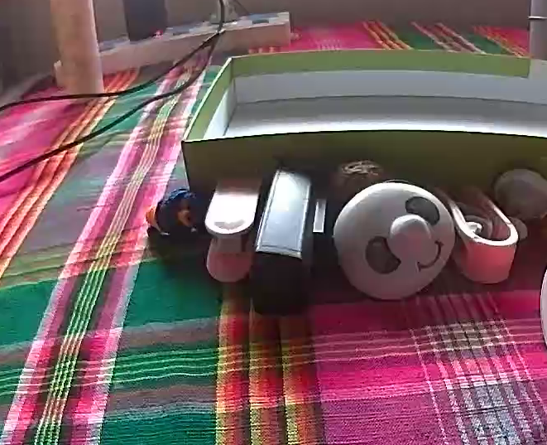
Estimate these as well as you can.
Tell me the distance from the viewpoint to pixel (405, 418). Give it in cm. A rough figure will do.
13 centimetres
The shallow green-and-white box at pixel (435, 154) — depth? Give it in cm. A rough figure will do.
21 centimetres
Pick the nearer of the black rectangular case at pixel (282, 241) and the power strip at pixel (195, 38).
The black rectangular case
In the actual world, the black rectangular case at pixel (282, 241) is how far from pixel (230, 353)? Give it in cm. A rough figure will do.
4 centimetres
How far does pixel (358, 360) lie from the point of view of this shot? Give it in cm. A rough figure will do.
15 centimetres
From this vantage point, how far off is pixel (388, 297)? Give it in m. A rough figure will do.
0.17 metres
